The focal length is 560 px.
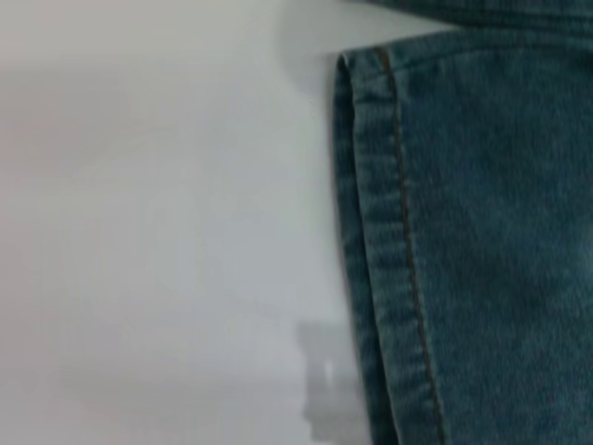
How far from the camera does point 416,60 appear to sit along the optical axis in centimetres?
20.3

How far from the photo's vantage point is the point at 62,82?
0.705ft

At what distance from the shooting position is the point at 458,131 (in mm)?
201

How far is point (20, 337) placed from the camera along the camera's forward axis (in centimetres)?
20.7

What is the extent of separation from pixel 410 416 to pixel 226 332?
0.07 meters

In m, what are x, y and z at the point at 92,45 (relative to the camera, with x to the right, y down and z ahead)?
(-0.075, -0.068, 0.216)

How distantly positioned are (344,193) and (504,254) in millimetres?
59

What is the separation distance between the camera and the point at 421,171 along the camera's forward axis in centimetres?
20.0

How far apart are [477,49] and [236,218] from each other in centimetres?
10.5

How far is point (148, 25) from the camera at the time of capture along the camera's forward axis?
8.48 inches

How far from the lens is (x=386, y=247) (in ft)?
0.66

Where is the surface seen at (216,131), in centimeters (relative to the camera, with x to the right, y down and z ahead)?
(-2.7, -3.5, 21.0)

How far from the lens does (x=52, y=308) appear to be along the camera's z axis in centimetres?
20.7

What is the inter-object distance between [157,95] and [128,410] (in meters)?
0.12

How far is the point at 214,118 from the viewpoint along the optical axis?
0.691 ft

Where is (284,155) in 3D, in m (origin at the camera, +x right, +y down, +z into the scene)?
(-0.002, -0.026, 0.208)

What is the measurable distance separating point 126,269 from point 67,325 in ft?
0.10

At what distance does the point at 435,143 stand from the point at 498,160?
0.02m
